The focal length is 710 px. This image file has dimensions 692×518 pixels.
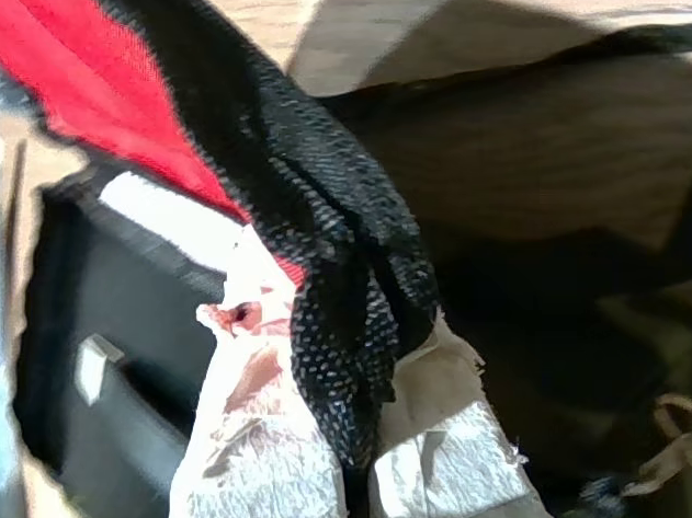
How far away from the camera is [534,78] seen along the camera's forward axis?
36.6 centimetres

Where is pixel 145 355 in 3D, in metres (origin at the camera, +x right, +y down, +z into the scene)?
(-0.091, 0.044, 0.312)

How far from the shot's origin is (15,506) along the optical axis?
722 mm

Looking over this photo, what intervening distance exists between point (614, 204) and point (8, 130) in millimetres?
609

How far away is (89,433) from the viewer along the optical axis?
0.352 m

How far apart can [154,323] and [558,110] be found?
219 millimetres

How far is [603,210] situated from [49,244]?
28.2 cm

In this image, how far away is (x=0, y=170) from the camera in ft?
2.301

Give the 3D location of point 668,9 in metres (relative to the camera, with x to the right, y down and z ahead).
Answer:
(0.141, -0.110, 0.330)

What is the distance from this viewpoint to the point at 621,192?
13.65 inches

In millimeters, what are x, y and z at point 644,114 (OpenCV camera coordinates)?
(133, -65, 338)

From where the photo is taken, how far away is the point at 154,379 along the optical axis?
1.021ft

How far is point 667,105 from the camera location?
1.091 ft

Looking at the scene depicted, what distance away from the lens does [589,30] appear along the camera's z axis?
0.349 metres

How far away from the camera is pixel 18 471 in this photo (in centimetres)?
72.2
